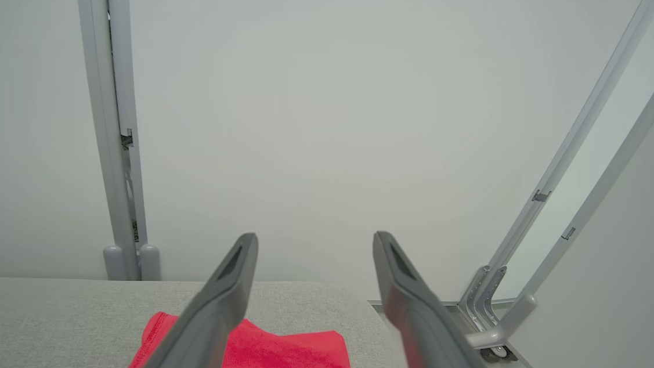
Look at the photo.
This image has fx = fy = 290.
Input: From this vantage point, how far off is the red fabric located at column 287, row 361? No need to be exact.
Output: Approximately 11 inches.
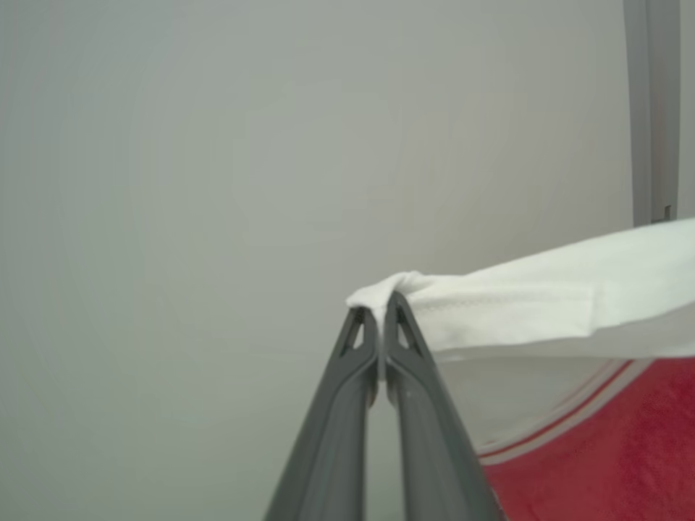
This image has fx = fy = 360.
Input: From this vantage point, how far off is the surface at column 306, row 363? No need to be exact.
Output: Approximately 16 inches.
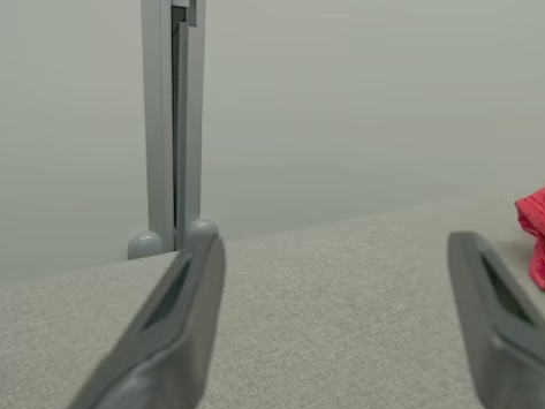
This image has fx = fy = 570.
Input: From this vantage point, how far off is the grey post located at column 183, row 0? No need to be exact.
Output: Approximately 23 inches.
